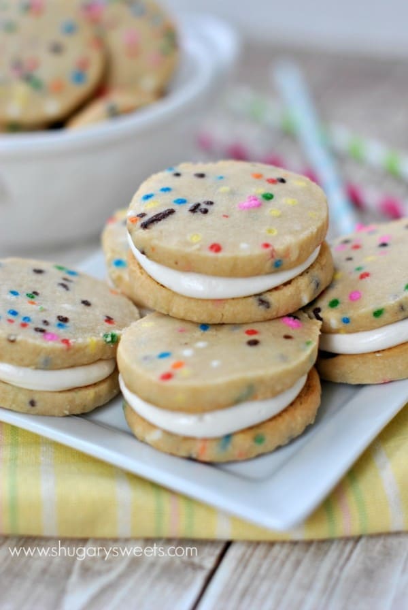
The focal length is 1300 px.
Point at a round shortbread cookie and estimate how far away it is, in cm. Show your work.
Location: (228, 307)
Opposite edges: (124, 293), (328, 282)
Span in the image = √((328 − 124)² + (293 − 282)²) = 204 px
Physical span ≈ 5.5 cm
Distance = focal length × physical span ÷ span in the image = 1300 × 5.5 ÷ 204 = 35.0 cm
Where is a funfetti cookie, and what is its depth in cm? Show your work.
Location: (227, 242)
Opposite edges: (129, 244), (323, 240)
Span in the image = √((323 − 129)² + (244 − 240)²) = 194 px
Physical span ≈ 5.2 cm
Distance = focal length × physical span ÷ span in the image = 1300 × 5.2 ÷ 194 = 34.8 cm
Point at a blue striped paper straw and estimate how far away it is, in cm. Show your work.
Location: (315, 143)
Opposite edges: (282, 60), (349, 232)
Span in the image = √((349 − 282)² + (232 − 60)²) = 185 px
Physical span ≈ 8.2 cm
Distance = focal length × physical span ÷ span in the image = 1300 × 8.2 ÷ 185 = 57.6 cm
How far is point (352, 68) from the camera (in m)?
0.74
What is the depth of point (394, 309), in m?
0.36
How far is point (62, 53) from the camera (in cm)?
49.6
